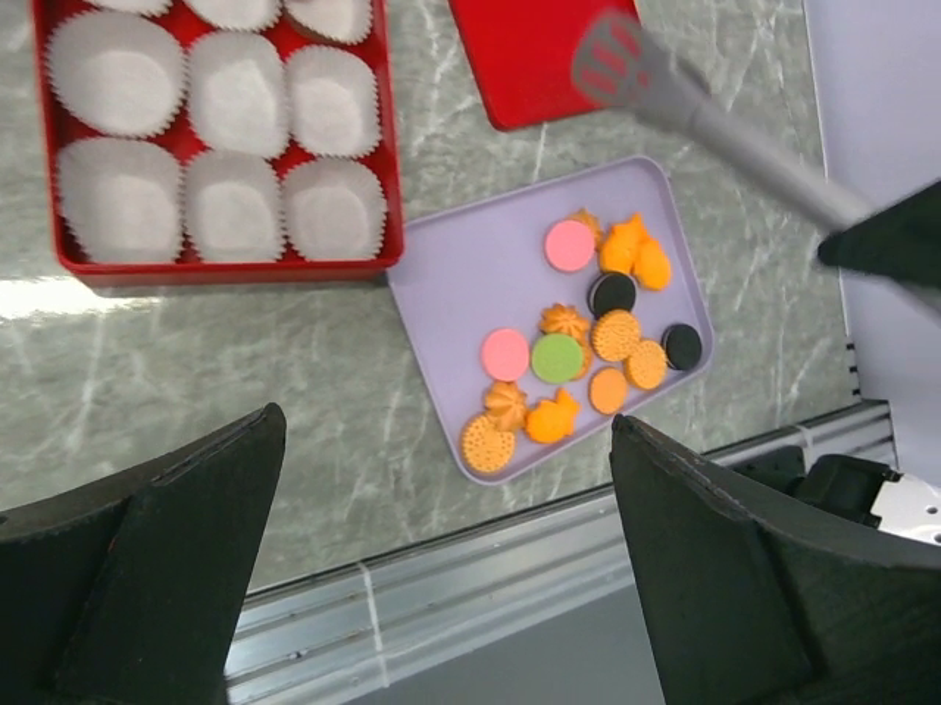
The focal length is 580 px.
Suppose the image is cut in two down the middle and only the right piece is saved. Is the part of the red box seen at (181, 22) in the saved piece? no
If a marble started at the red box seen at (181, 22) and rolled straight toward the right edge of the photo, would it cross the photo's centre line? yes
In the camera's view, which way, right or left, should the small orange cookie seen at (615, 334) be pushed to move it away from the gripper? right
